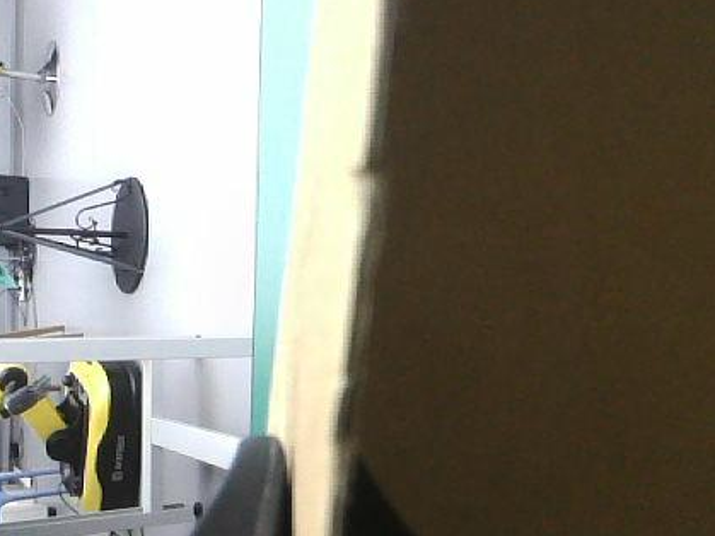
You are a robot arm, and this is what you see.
<question>Next: the point at [40, 477] or the point at [176, 89], which is closer to the camera?</question>
<answer>point at [176, 89]</answer>
<question>Which one is closer up, the point at [244, 48] or the point at [389, 519]?</question>
<answer>point at [389, 519]</answer>
<question>How far away does the point at [246, 101] sit from the point where this was shot (feet)?</question>
<answer>8.2</answer>
<question>Tell me the distance from the viewpoint to the point at [120, 4]. In feet, please.</question>
<answer>11.9</answer>
<question>I want to know how far the point at [161, 478] is from the camera. In feet, please.</question>
<answer>9.1</answer>
<question>Checking: how far is the point at [161, 478] from the point at [40, 477] (feet)?</question>
<answer>3.6</answer>
